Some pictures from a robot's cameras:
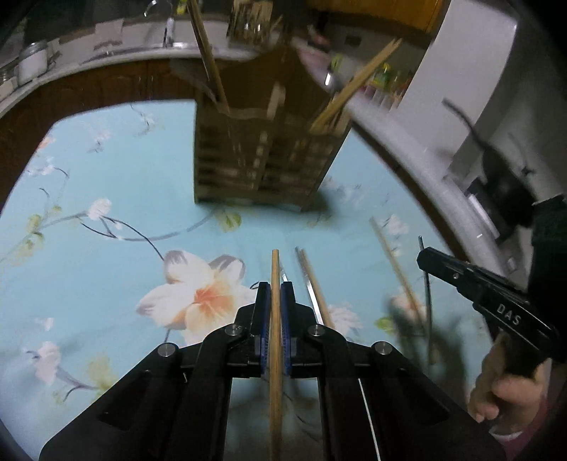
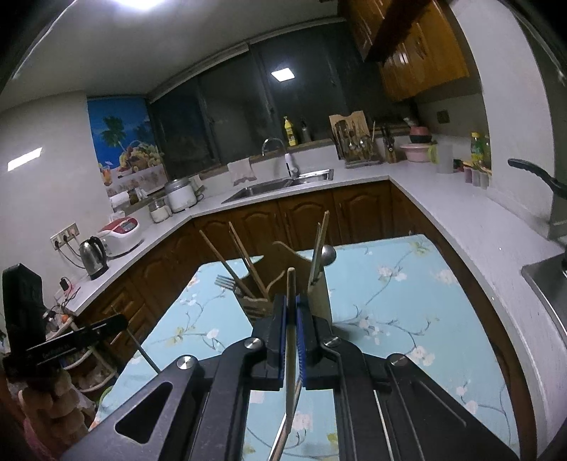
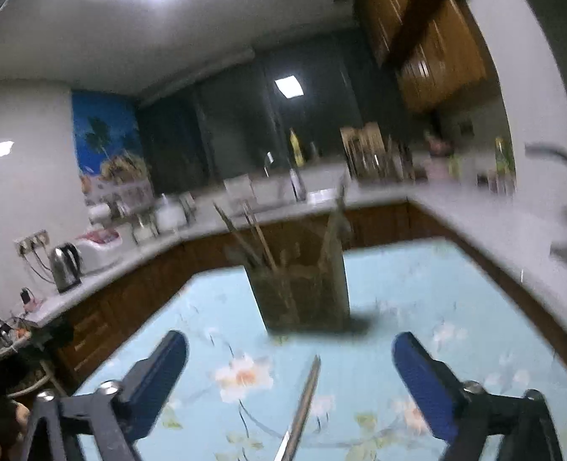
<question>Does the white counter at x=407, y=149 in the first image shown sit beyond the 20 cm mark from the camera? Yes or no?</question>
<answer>yes</answer>
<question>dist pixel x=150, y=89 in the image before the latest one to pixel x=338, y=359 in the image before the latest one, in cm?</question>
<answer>285.3 cm</answer>
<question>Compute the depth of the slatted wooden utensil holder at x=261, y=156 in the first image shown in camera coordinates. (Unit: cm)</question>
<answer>20.7 cm</answer>
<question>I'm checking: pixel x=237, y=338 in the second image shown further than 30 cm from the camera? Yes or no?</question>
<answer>yes</answer>
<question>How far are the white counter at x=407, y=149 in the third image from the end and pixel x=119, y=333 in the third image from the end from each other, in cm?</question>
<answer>67.5 cm</answer>
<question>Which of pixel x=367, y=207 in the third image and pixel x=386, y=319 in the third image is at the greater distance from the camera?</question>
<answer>pixel x=367, y=207 in the third image</answer>
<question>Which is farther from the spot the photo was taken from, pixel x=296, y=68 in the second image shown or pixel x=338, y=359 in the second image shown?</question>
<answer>pixel x=296, y=68 in the second image shown</answer>
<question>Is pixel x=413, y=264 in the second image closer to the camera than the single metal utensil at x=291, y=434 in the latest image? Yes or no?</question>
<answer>no</answer>
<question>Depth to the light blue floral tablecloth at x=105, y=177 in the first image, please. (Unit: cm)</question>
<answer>22.3 cm</answer>
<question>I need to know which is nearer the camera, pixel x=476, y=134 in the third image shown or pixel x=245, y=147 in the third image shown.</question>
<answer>pixel x=476, y=134 in the third image shown</answer>
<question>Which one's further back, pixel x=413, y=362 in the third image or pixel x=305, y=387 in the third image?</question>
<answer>pixel x=305, y=387 in the third image</answer>
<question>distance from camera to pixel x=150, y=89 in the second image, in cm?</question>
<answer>164.1 cm</answer>
